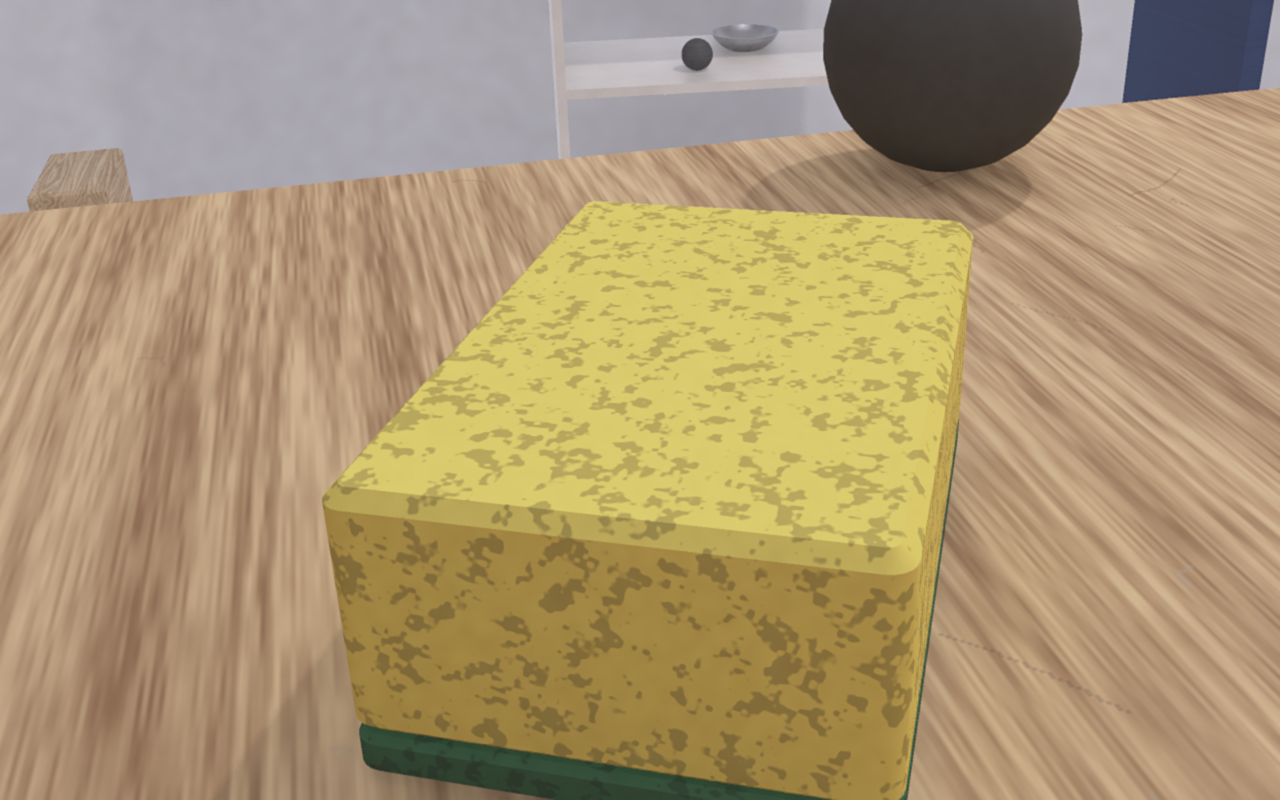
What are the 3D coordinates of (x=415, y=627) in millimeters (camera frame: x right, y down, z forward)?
(-26, 26, 162)

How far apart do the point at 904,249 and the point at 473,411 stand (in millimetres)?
80

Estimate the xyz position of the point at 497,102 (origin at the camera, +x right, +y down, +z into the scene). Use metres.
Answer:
(-0.261, -0.545, 2.568)

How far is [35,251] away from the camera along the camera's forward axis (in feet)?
1.148

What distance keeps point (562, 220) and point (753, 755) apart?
22.0cm

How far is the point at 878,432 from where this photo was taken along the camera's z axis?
0.541ft

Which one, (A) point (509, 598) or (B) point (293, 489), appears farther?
(B) point (293, 489)

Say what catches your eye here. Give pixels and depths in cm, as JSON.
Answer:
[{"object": "sponge", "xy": [667, 515], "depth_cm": 15.0}]

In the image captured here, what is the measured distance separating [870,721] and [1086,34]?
2675 mm

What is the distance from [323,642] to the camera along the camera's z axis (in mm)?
200

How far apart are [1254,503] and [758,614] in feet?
0.377

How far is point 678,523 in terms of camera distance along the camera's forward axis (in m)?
0.148

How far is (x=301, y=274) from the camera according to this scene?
329 mm

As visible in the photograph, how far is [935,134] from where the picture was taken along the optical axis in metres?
0.353

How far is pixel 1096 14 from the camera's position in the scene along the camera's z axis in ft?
8.483

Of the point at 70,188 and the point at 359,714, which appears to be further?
the point at 70,188

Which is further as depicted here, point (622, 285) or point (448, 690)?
point (622, 285)

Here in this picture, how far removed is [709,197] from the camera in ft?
1.210
